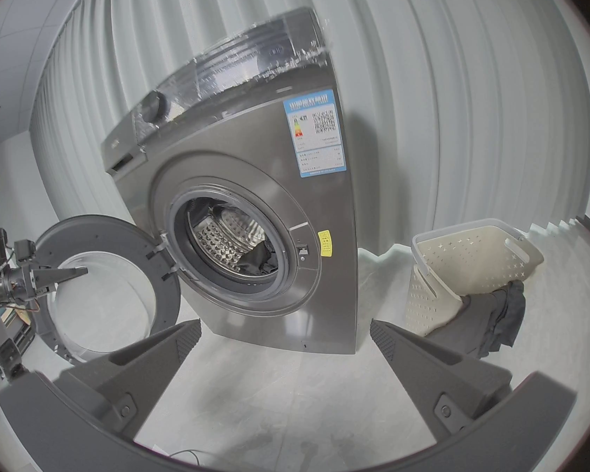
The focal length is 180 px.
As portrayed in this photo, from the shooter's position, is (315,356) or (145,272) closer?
(145,272)

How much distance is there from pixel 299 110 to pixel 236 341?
0.819 meters

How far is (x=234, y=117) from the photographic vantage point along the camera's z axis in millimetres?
227

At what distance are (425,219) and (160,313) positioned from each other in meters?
1.136

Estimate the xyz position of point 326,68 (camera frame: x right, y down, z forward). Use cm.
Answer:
(4.3, -20.7, 17.3)

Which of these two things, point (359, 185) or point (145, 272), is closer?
point (145, 272)

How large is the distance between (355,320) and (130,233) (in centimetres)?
61.4

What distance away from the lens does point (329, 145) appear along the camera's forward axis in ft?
0.757

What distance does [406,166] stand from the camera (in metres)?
0.727

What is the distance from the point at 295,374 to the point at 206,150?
27.43 inches

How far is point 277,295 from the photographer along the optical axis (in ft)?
1.445

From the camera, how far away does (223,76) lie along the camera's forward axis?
0.623ft

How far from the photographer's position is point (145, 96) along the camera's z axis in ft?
0.702

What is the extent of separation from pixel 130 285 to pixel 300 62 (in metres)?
0.592

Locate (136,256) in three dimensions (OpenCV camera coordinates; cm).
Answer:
(-40.7, 5.7, 36.7)

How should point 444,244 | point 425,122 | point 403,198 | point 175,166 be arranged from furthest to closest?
point 403,198 → point 425,122 → point 444,244 → point 175,166

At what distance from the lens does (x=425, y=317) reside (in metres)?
0.413

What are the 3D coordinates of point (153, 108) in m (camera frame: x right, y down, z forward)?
(-0.241, -0.222, 0.217)

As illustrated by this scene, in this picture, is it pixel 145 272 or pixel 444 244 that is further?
pixel 444 244

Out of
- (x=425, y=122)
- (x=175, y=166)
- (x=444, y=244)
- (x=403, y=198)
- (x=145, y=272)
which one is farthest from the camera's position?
(x=403, y=198)

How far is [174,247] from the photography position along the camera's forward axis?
1.444 feet

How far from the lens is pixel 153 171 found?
0.309 meters

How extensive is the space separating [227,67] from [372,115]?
613 millimetres
